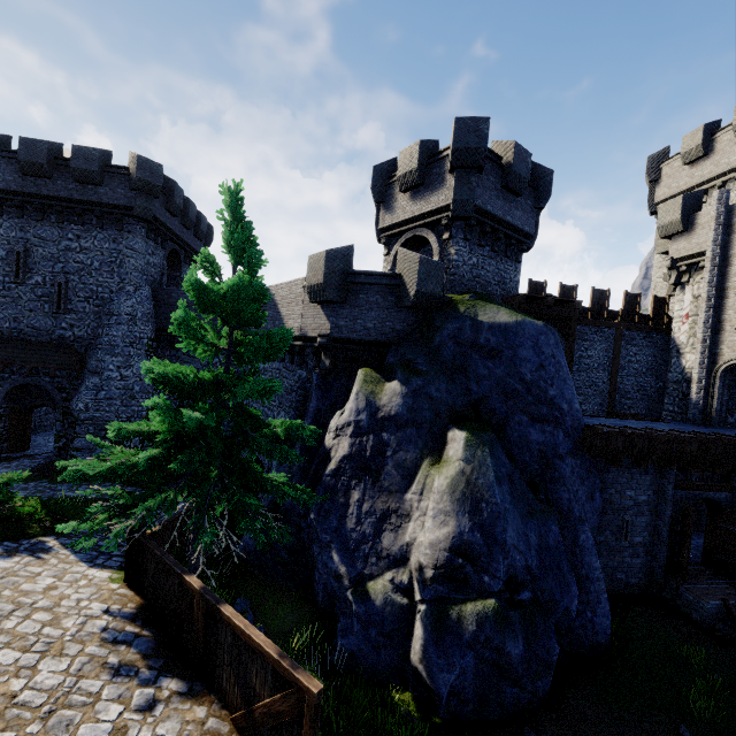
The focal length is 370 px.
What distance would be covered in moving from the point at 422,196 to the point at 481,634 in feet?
52.1

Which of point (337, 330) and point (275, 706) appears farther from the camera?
point (337, 330)

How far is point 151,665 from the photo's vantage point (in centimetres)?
673

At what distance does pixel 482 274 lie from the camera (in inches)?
645

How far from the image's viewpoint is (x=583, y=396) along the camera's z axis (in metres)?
20.3

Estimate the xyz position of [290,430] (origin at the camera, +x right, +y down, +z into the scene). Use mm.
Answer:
(-2101, 1696, 9961)

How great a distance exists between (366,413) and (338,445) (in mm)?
1352

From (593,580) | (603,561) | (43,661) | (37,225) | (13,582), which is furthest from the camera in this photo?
(37,225)

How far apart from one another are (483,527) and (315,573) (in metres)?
5.17

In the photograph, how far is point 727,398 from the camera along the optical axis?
59.2 feet

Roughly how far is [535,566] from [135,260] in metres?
23.8

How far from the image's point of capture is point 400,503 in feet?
34.6

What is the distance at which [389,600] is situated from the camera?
9367mm

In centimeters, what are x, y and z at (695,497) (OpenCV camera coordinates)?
(1179, 466, 1326)

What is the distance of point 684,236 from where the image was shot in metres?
19.0

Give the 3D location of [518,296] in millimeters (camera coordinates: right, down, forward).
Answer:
(6506, -3116, 15953)

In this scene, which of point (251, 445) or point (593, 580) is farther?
point (593, 580)

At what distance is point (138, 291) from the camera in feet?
69.7

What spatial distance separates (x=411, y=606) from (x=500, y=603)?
7.16ft

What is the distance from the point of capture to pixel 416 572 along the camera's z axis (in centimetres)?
947

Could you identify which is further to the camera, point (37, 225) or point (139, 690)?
point (37, 225)

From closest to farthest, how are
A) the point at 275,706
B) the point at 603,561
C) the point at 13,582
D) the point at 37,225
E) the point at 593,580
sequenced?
the point at 275,706, the point at 13,582, the point at 593,580, the point at 603,561, the point at 37,225

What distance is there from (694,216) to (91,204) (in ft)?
104
